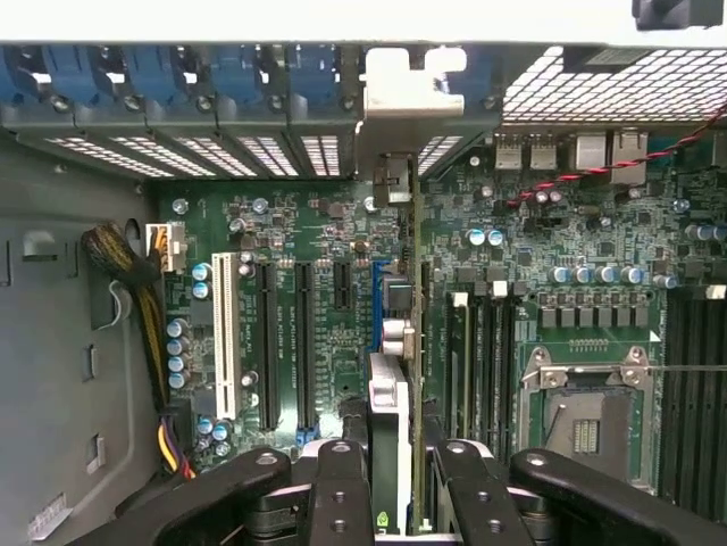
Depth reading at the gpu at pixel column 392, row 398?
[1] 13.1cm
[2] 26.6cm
1
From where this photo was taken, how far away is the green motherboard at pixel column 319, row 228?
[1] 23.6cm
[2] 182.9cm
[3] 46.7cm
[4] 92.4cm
1
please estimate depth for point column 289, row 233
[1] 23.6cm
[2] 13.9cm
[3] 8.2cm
1
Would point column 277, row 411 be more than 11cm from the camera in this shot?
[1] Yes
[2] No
1
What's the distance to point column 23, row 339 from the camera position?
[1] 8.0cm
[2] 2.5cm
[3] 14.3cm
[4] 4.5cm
3
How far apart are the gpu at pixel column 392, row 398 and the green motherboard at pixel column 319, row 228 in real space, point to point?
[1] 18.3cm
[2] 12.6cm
2
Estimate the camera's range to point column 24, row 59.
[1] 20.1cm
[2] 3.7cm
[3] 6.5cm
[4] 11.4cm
4
